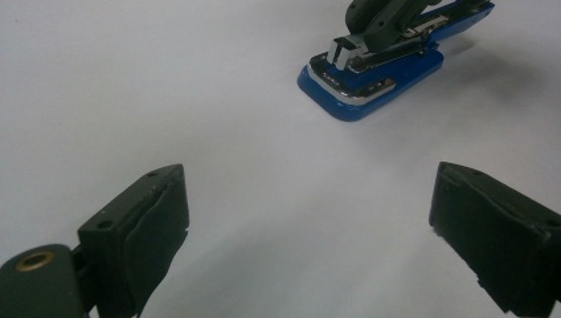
- the depth at point [176, 186], in inches? Roughly is fine.
= 3
- How much distance separates the camera from point [270, 264], in inches? Roughly is fine.
= 5
- If I drew a straight line from point [270, 264] to point [43, 139], how long would it be, in inches? Roughly is fine.
= 6
- How far into the scene is point [519, 167], counting from the camera, in inches? Roughly is fine.
= 8
- depth of point [351, 104]
(in inches) Roughly is fine.
= 8
- Compute the depth of point [332, 259] in camera coordinates. (in inches) Roughly is fine.
= 5
- How far would I have to move to get from point [176, 186] to point [332, 259] in a straight line, in inches? Roughly is fine.
= 3
- Can you estimate how far point [519, 167] is from point [29, 159], in inches? Roughly is fine.
= 12
